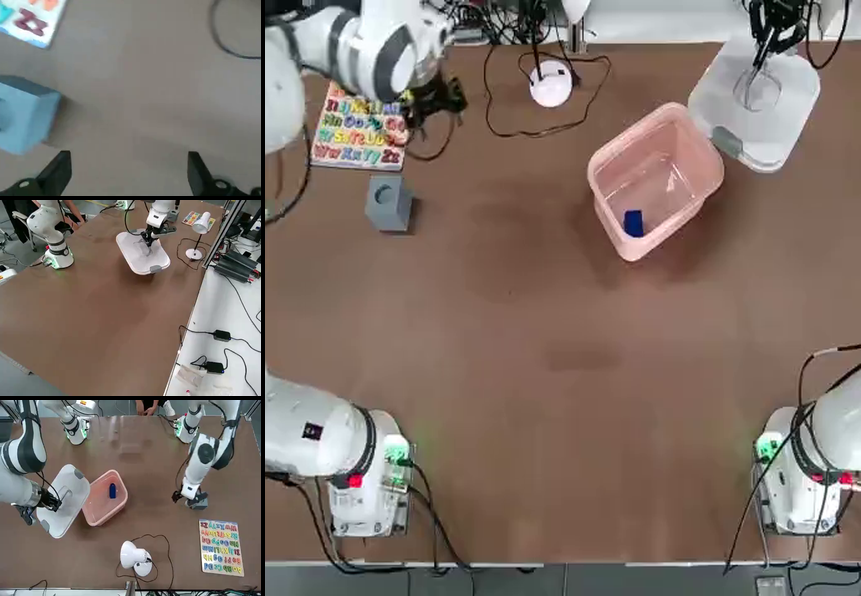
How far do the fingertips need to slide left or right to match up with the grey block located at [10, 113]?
Just about 18.1cm to the left.
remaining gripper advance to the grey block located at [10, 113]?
12.7cm forward.
